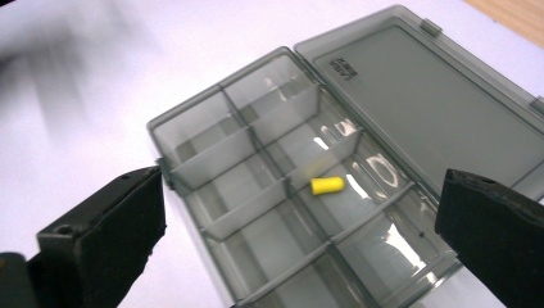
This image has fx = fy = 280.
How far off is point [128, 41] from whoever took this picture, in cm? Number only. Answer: 32.2
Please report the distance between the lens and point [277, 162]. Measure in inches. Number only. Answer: 9.1
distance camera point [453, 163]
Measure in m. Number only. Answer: 0.211
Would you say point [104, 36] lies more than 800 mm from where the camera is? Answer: No.
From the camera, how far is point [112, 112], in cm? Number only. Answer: 27.9
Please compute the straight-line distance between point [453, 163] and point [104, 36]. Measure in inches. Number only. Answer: 15.3
